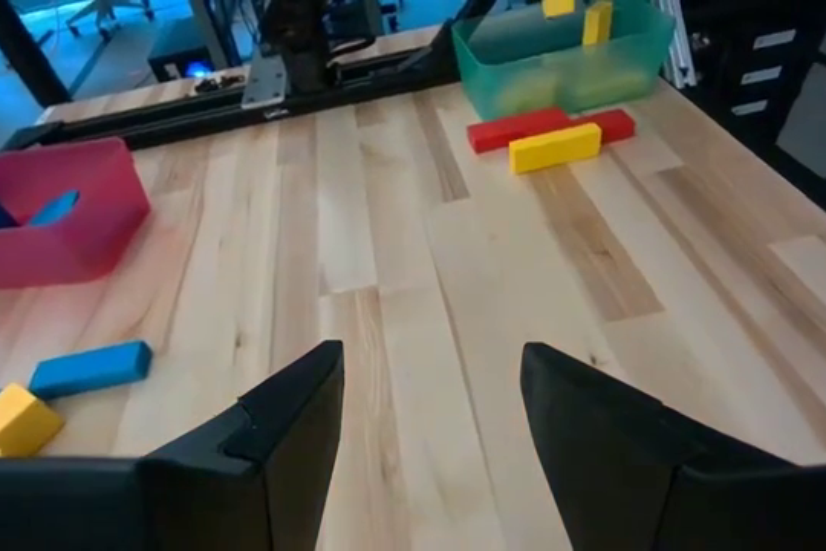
### Which half of the photo, left or right, would you crop off to get rid of the blue block at pixel (92, 369)?
left

### Which direction should a lid resting on the blue block at pixel (92, 369) be shifted in the image to cover the yellow block at pixel (562, 146) instead, left or right?
right

### If the camera had to face the yellow block at pixel (562, 146) squarely, which way would it rotate, left or right?
right

### If the gripper ignored the item closer to the image's top edge, which of the yellow block at pixel (562, 146) or the blue block at pixel (92, 369) would it pick?
the blue block

